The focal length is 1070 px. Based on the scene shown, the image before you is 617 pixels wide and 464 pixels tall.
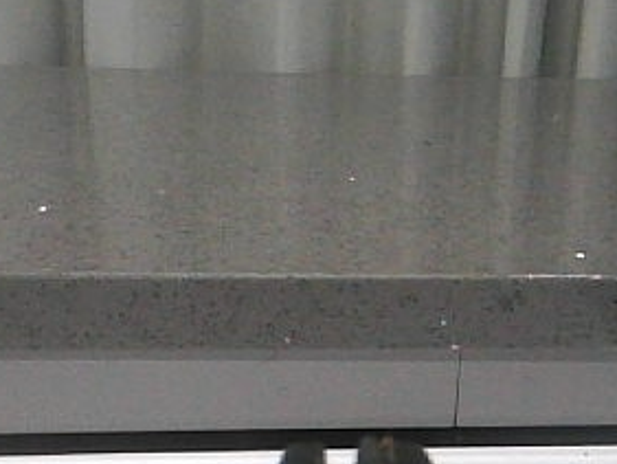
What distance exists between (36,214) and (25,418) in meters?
0.123

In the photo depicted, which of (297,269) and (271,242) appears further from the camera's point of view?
(271,242)

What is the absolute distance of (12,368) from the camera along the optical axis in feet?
1.756

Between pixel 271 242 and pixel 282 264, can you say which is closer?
pixel 282 264

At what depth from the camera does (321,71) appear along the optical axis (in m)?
1.135

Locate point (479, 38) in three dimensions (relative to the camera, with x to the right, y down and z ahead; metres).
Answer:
(0.182, -0.205, 1.147)

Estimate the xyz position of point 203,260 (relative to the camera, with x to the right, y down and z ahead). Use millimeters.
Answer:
(-53, 14, 542)

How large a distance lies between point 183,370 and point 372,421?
0.102 m

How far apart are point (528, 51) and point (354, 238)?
0.615m

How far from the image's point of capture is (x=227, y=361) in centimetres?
53.9

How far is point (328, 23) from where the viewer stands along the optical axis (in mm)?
1125

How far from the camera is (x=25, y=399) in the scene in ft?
1.781

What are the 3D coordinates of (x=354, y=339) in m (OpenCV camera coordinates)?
(0.023, 0.053, 0.532)

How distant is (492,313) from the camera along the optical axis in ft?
1.735

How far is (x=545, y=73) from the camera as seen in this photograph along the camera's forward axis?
1.161m

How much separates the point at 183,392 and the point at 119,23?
2.059 feet

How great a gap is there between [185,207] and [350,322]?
15.1 cm

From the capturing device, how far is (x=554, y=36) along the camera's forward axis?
1.154m

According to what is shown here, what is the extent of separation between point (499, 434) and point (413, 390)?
6.3 centimetres

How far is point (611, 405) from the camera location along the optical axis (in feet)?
1.834
